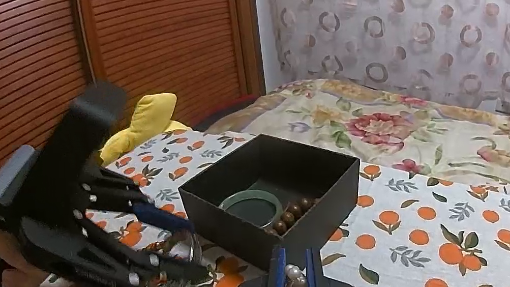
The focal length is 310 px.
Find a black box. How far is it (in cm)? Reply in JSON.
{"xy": [290, 169], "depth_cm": 35.7}
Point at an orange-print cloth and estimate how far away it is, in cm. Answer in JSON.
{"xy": [439, 257], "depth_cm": 26.0}
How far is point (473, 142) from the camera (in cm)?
100.9
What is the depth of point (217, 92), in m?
1.294
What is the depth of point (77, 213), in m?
0.171
